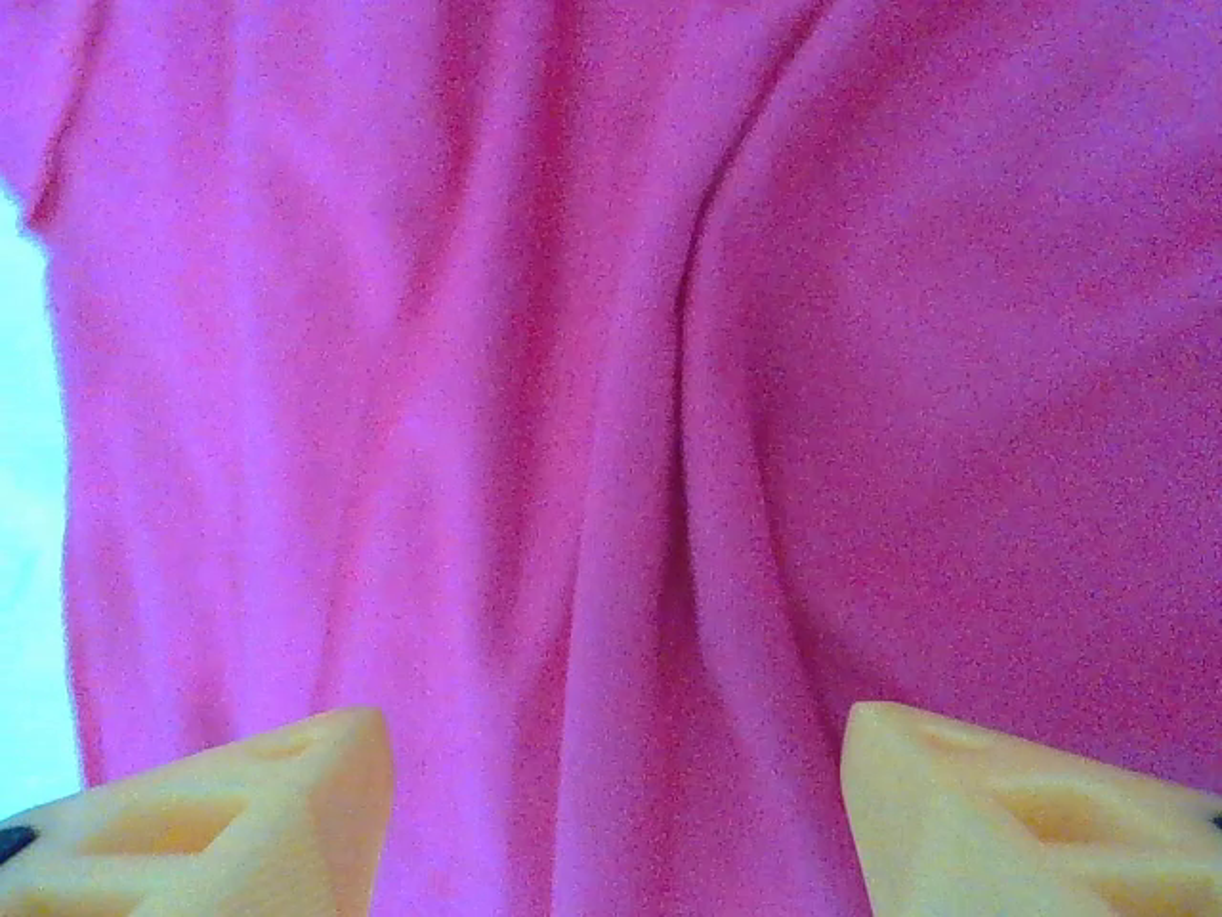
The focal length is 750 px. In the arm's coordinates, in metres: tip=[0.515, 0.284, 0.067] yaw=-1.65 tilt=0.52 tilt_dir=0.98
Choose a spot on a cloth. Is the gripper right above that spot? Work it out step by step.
Cloth: at (669, 344)
Spot straight below the gripper: (724, 614)
Offset right in the image ≈ -0.010 m
Offset up in the image ≈ 0.046 m
Image right, in the arm's axes = (cos(yaw), sin(yaw)) = (cos(-1.65), sin(-1.65)) = (-0.079, -0.997)
Image up, in the arm's axes = (-sin(yaw), cos(yaw)) = (0.997, -0.079)
Move = offset right × image right + offset up × image up = -0.010 × (-0.079, -0.997) + 0.046 × (0.997, -0.079) = (0.047, 0.006) m
New position = tip + move = (0.515, 0.284) + (0.047, 0.006) = (0.562, 0.290) m
Distance to move = √(0.047² + 0.006²) = 0.047 m
Lined up (within 0.02 m)? 0.047 ≥ 0.02, so no
